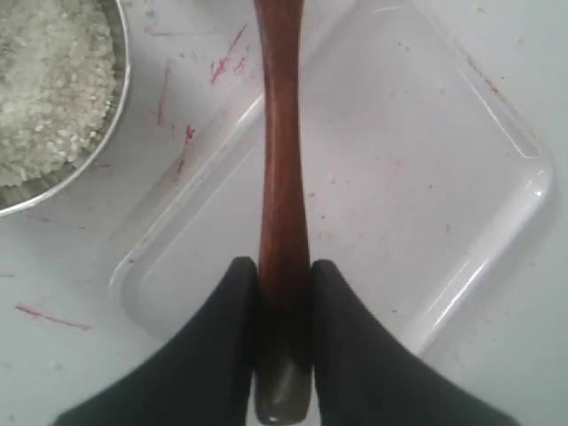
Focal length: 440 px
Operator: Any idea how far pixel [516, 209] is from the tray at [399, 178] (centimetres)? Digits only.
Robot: 9.3
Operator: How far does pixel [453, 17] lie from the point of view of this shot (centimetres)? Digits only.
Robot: 29.1
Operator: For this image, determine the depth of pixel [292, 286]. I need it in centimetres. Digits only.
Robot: 10.5
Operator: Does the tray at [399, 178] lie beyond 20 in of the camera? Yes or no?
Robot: no
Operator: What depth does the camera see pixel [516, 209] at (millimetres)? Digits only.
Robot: 312
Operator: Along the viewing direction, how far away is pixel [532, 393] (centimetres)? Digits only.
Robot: 32.5
